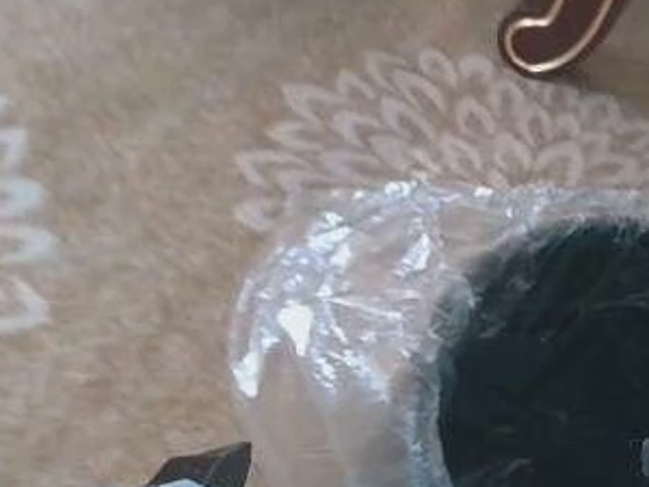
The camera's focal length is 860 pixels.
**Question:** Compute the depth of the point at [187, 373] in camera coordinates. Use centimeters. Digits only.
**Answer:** 56.9

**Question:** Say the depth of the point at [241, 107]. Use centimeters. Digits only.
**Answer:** 74.0

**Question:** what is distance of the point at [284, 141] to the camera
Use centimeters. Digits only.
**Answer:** 72.4

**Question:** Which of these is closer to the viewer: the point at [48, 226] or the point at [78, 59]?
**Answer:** point at [48, 226]

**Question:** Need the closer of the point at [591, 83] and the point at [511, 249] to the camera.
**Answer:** point at [511, 249]

